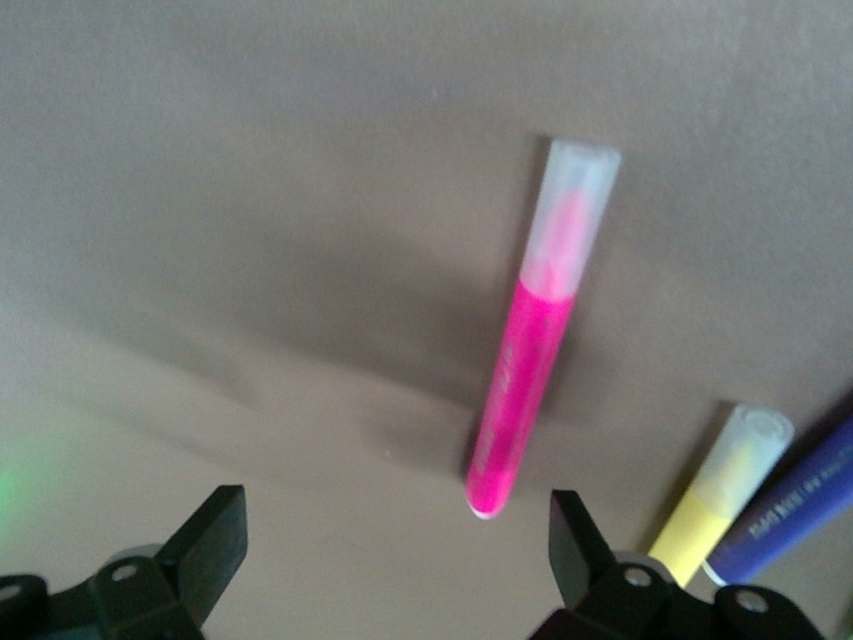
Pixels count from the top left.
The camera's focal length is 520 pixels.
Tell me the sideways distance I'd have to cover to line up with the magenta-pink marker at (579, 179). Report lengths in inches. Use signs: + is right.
1.7
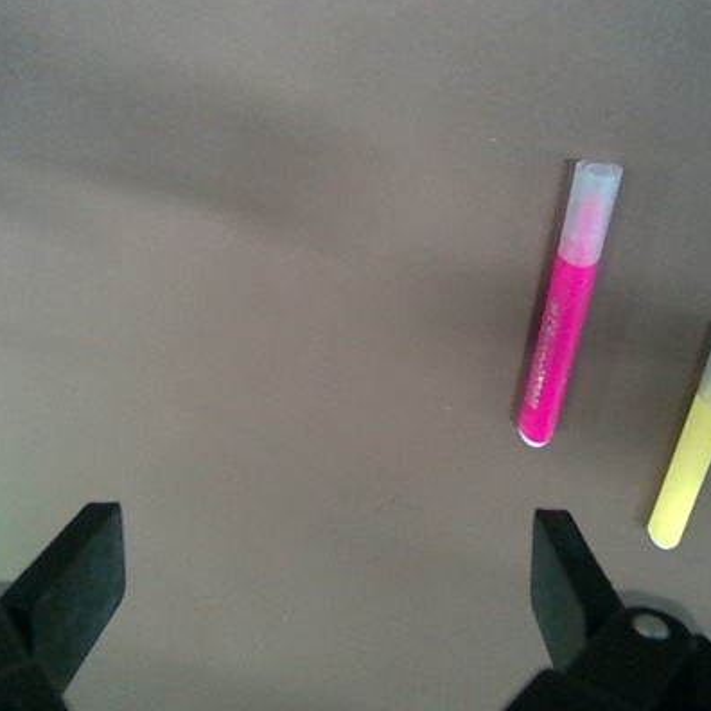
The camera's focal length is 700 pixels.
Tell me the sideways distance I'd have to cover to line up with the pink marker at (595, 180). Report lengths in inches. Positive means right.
3.4
